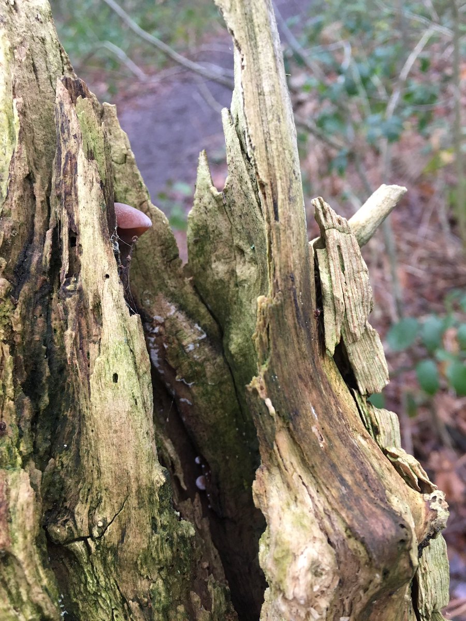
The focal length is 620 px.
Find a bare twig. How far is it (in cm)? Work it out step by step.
Position in the image: (374, 212)
Edges: (313, 243), (400, 186)
Apparent span = sqrt((400 - 313)^2 + (243 - 186)^2) = 104 px
Actual span: about 5.3 cm
Distance from the camera = focal length * actual span / apparent span = 620 * 5.3 / 104 = 31.6 cm
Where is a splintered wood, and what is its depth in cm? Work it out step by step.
Position in the image: (348, 300)
Edges: (322, 199), (370, 393)
Apparent span = sqrt((370 - 322)^2 + (393 - 199)^2) = 200 px
Actual span: about 8.9 cm
Distance from the camera = focal length * actual span / apparent span = 620 * 8.9 / 200 = 27.6 cm
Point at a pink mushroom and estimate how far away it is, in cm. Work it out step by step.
Position in the image: (130, 222)
Edges: (118, 202), (139, 236)
Apparent span = sqrt((139 - 118)^2 + (236 - 202)^2) = 40 px
Actual span: about 1.9 cm
Distance from the camera = focal length * actual span / apparent span = 620 * 1.9 / 40 = 29.4 cm
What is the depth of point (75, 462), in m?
0.253
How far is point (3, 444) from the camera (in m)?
0.242
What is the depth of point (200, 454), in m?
0.315
